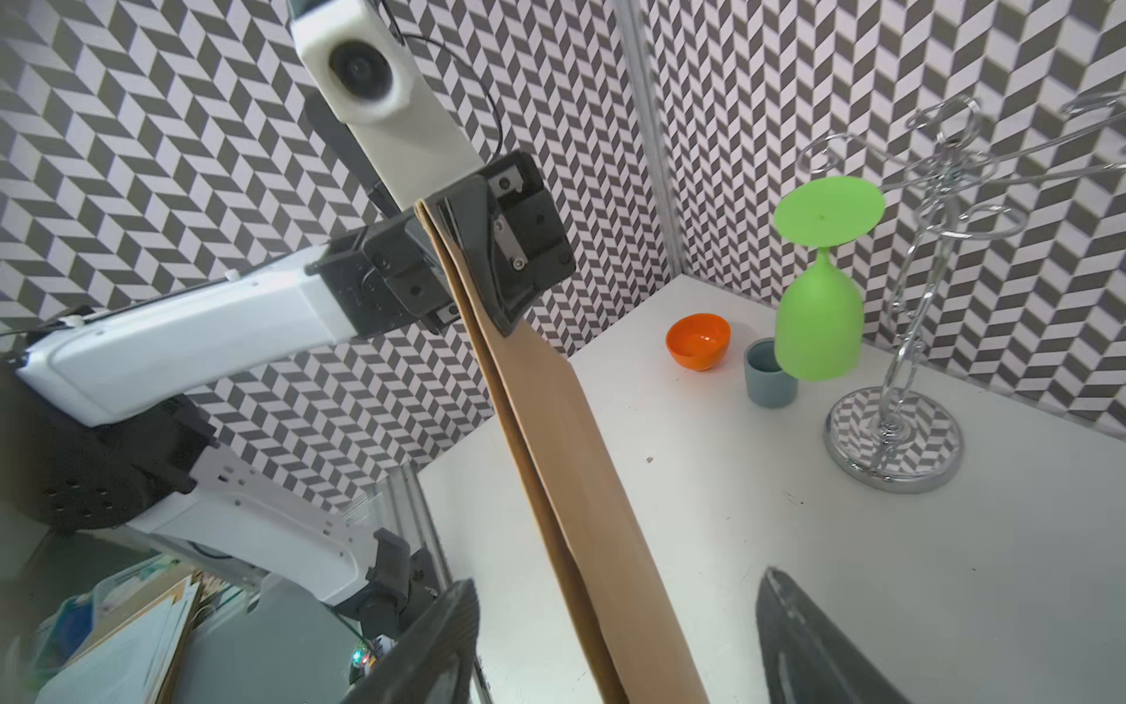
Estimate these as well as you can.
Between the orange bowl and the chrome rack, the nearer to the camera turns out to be the chrome rack.
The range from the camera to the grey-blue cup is 55 cm.
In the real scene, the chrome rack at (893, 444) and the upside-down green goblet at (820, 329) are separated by 23 cm, point to point.
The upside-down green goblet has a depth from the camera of 37 cm.
